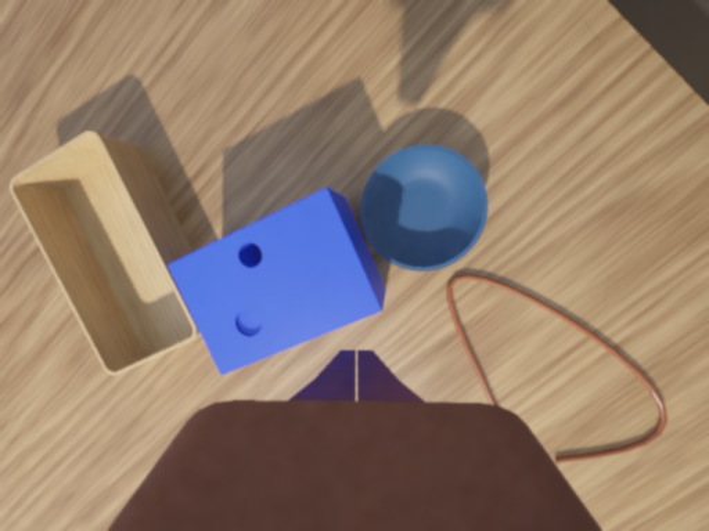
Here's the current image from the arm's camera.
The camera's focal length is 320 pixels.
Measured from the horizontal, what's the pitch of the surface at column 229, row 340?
0°.

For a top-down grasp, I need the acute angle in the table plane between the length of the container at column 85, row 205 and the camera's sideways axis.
65°.

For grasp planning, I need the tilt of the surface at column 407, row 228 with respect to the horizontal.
1°.

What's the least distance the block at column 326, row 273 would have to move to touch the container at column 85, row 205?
0.019 metres.

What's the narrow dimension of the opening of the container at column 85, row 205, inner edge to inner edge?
0.080 metres.

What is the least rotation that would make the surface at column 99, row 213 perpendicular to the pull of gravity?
0°.

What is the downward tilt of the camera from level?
80°.

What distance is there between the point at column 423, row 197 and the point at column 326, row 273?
0.095 metres.

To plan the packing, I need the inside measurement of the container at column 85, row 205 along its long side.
0.157 metres.

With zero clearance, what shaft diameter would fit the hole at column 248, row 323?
0.017 metres.

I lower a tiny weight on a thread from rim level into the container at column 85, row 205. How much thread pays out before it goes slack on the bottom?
0.036 metres.

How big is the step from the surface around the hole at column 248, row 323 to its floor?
0.003 metres.

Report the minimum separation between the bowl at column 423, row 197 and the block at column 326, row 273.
0.005 metres.

